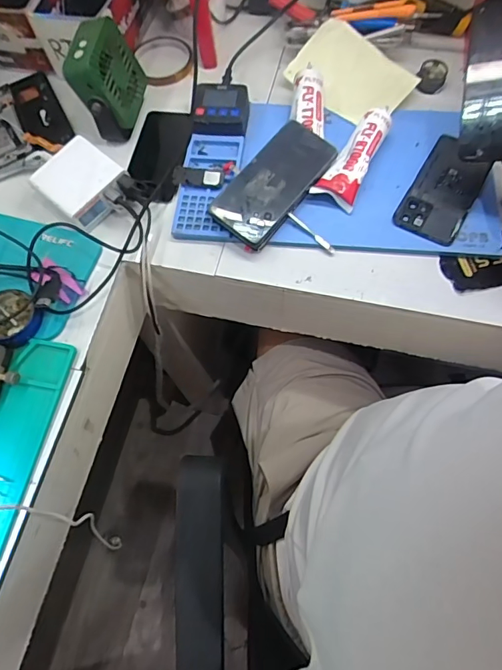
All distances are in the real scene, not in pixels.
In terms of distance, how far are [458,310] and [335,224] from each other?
17.0 centimetres

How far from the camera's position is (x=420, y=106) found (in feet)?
1.994

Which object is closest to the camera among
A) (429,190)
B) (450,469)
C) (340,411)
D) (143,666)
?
(450,469)

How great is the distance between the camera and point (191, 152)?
58.2cm

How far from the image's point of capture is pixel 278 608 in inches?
20.29

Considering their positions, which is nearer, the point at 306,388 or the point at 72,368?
the point at 72,368

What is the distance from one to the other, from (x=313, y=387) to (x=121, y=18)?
1.972 feet

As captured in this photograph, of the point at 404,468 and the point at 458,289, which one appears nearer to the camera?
the point at 404,468

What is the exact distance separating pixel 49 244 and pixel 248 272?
23.9 centimetres

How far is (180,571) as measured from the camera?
501 millimetres

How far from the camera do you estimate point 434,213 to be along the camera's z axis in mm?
531

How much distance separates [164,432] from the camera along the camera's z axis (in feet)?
4.006

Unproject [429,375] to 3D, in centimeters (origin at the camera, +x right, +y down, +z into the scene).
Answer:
(30.4, 6.8, 76.7)

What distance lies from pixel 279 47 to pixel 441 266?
0.405 metres

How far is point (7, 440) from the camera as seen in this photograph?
46.2 centimetres

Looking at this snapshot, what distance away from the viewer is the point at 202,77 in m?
0.664

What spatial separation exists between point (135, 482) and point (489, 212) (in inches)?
40.41

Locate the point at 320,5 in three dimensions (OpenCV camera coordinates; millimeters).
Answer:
(104, -491, 673)

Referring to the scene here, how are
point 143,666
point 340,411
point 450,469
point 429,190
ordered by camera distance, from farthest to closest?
point 143,666, point 340,411, point 429,190, point 450,469

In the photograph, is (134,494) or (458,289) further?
(134,494)

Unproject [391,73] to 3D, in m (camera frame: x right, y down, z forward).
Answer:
(0.192, -0.355, 0.614)

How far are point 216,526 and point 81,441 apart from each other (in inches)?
7.15

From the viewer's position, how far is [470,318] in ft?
1.607
